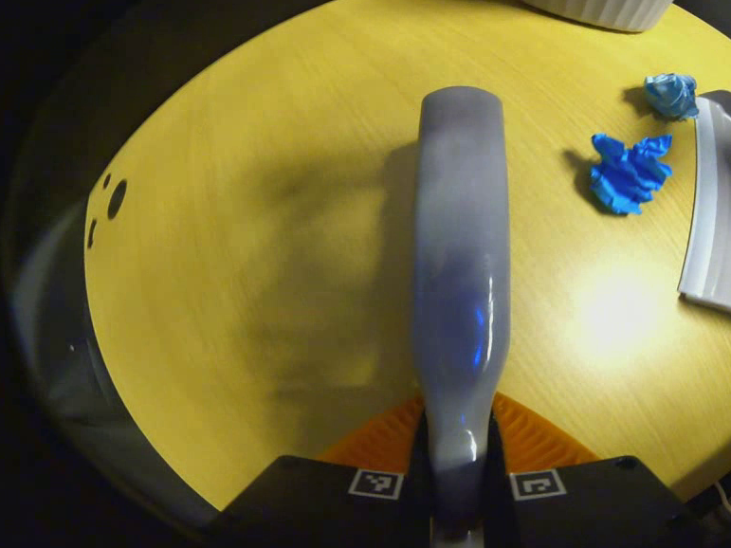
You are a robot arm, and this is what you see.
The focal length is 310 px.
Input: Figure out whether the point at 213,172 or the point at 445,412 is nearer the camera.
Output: the point at 445,412
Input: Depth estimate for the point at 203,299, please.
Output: 183mm
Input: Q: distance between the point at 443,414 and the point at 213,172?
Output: 220mm
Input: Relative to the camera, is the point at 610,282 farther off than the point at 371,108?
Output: no
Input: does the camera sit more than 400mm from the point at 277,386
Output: no
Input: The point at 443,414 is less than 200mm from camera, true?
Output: yes
